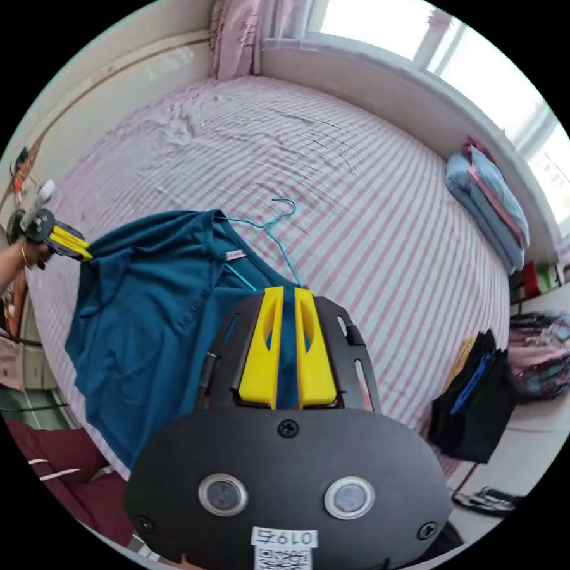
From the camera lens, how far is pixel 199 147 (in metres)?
0.517

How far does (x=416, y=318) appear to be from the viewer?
0.390 meters

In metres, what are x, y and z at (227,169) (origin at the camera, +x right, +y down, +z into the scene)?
(-0.184, -0.369, 0.483)

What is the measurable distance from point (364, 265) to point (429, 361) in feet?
1.069

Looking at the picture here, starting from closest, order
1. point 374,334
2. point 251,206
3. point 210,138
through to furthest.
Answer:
point 374,334
point 251,206
point 210,138

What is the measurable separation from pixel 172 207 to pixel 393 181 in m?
0.751

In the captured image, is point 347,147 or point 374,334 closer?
point 374,334

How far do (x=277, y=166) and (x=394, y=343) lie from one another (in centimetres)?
60.4

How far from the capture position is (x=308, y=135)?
556 mm

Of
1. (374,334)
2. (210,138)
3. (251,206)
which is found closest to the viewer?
(374,334)

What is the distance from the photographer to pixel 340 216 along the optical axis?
453 mm

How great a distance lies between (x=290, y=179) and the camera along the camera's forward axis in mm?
473

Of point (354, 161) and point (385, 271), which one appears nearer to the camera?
point (385, 271)

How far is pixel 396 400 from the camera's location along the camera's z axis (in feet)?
1.075

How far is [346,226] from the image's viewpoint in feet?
1.460

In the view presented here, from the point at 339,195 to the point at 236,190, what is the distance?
0.301 metres

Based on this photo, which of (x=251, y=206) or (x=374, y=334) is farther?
(x=251, y=206)

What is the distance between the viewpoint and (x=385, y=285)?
1.343ft

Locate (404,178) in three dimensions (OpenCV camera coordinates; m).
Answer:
(0.471, -0.425, 0.534)

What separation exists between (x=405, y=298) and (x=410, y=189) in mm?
442

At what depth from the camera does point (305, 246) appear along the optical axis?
419 millimetres

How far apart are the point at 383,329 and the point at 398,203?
0.423m

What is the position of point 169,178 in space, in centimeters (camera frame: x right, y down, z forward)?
(-39.6, -36.7, 46.9)
